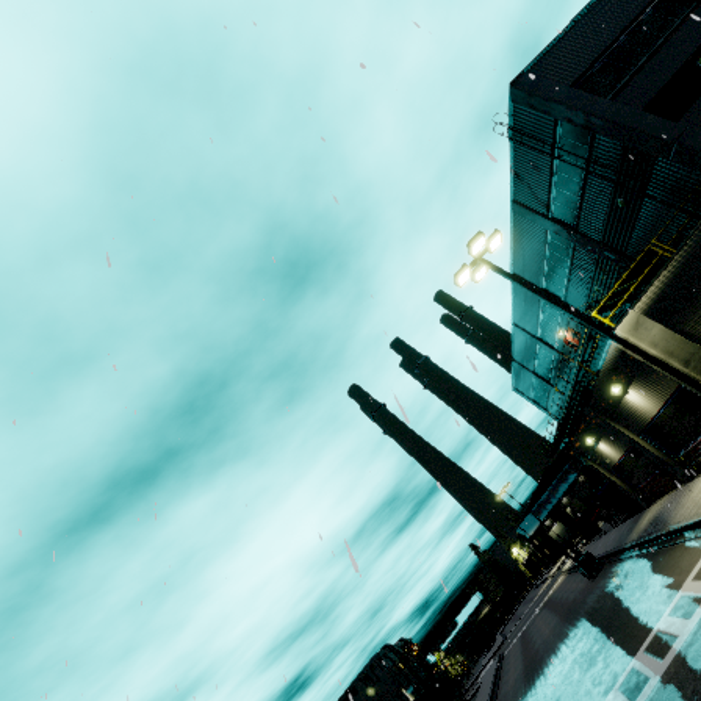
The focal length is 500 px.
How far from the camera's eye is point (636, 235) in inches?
936

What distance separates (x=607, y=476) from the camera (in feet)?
94.4

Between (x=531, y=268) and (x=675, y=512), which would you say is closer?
(x=675, y=512)

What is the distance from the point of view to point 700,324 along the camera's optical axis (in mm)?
15512

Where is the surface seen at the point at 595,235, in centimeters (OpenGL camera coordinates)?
(1324, 627, -2597)

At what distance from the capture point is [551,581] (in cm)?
6925

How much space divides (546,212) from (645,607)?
20.0 meters

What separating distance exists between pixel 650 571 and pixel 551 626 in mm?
18896

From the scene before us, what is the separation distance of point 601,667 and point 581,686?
1238mm

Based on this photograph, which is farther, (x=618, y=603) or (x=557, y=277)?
(x=557, y=277)

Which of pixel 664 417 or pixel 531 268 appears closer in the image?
pixel 664 417

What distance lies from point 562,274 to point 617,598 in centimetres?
1907

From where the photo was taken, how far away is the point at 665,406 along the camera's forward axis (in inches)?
711

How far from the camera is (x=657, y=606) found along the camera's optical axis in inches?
540

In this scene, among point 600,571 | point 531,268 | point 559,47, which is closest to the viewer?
point 559,47

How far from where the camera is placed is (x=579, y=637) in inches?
838

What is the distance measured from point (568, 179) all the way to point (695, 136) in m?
6.63

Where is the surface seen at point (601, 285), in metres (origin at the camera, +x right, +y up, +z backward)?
(15.13, 4.01, -29.12)

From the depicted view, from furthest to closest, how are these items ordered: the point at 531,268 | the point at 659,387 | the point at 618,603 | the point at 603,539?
the point at 603,539 → the point at 531,268 → the point at 618,603 → the point at 659,387

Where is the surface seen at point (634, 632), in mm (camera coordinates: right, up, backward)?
(7959, -7761, -14098)

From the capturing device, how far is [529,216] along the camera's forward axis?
93.7 feet

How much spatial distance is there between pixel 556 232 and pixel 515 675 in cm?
2804

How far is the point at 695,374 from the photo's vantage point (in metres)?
14.8
